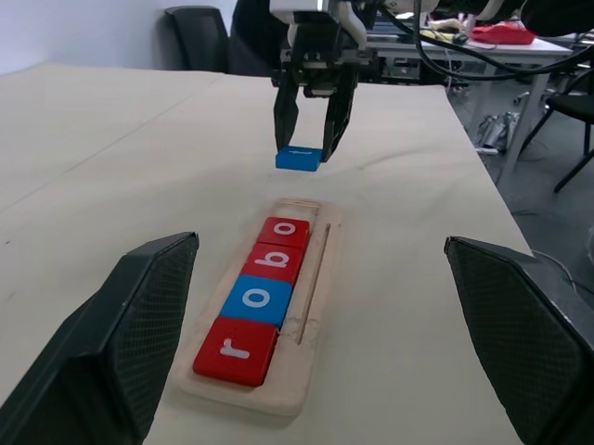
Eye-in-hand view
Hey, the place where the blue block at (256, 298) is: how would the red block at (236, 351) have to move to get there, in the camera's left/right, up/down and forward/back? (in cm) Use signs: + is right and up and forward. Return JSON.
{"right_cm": 1, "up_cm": 2, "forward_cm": 3}

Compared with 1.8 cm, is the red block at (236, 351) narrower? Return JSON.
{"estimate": false}

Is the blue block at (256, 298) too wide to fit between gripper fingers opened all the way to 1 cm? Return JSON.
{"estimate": true}

